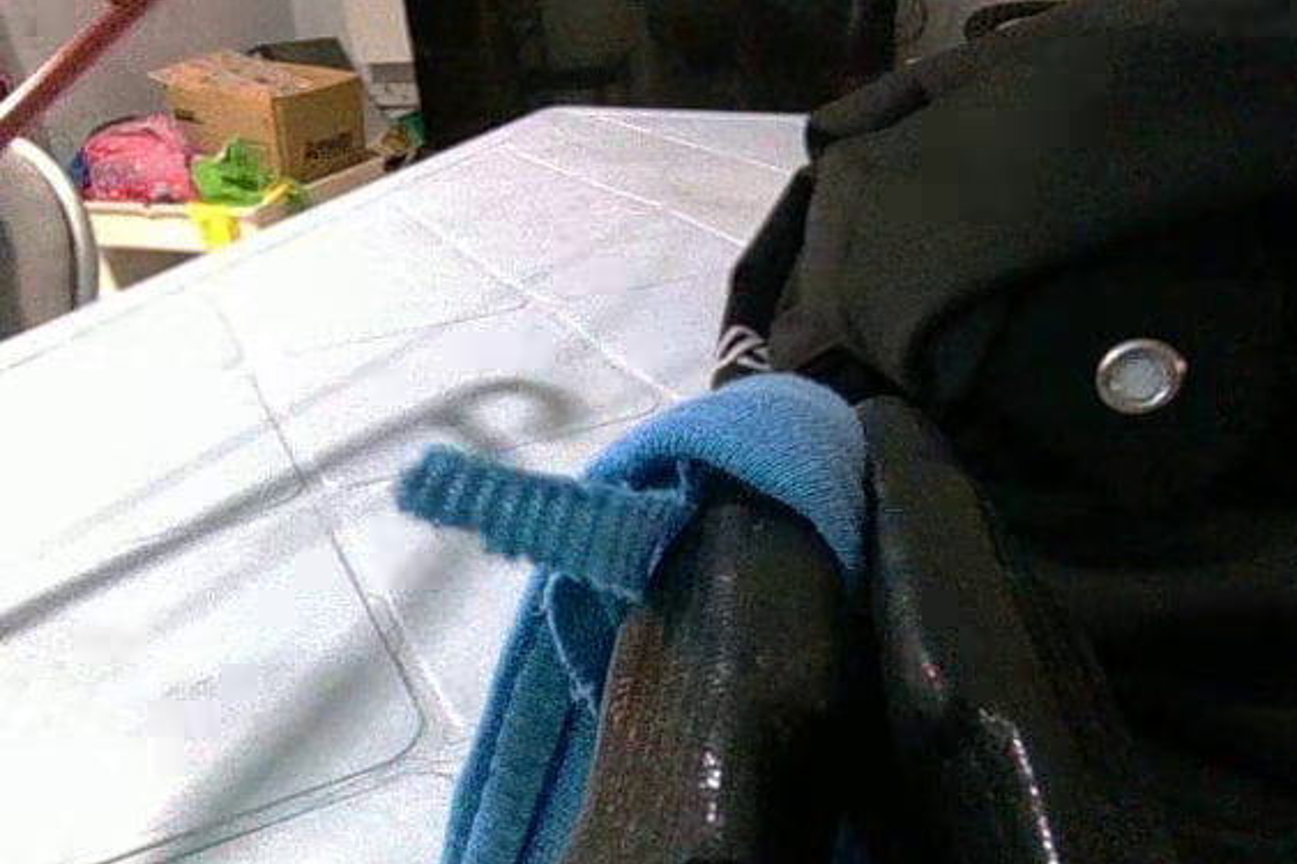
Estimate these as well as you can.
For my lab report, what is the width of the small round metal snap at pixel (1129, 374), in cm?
1.4 centimetres
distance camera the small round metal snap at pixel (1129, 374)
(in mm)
152 millimetres
